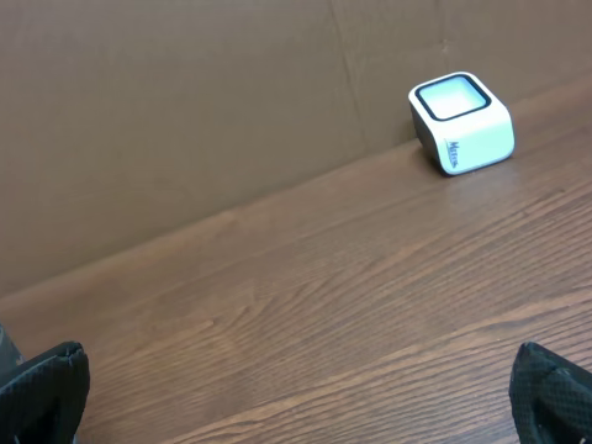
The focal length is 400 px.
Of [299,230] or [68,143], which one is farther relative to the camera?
[68,143]

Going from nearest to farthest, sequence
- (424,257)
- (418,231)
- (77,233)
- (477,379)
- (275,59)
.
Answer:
1. (477,379)
2. (424,257)
3. (418,231)
4. (275,59)
5. (77,233)

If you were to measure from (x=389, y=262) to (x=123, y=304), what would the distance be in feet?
1.086

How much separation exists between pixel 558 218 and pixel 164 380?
0.390 meters

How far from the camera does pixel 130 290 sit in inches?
20.60

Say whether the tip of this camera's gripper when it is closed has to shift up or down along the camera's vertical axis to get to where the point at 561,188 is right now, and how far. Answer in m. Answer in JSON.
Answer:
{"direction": "up", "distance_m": 0.068}

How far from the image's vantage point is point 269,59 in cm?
56.4

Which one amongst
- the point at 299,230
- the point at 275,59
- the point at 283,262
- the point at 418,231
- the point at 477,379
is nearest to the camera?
the point at 477,379

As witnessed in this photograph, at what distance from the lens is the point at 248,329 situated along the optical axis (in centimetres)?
38.2

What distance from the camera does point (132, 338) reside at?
0.430 metres

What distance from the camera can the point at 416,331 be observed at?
12.38 inches

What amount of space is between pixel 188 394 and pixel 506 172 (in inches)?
16.26

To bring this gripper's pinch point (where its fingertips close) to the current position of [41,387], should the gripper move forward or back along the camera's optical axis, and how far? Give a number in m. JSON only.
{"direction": "back", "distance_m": 0.018}

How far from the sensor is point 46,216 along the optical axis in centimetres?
62.0

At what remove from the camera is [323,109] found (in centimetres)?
60.4

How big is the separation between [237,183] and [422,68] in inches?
13.00

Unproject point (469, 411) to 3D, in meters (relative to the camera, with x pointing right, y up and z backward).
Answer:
(0.108, -0.118, -0.248)

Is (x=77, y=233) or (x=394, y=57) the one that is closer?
(x=394, y=57)

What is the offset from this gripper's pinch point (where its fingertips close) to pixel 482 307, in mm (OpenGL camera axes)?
(147, -33, -217)

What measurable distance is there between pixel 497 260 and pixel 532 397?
29.9 centimetres

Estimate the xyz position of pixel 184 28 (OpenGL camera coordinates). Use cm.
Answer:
(-15.0, 25.9, -53.3)

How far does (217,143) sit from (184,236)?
149mm

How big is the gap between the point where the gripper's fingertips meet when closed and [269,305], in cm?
31.2

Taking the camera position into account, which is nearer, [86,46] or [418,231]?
[418,231]

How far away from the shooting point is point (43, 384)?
78mm

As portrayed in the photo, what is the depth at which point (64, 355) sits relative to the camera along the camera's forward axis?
0.278 feet

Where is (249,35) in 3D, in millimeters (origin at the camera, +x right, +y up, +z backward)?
(-63, 256, -548)
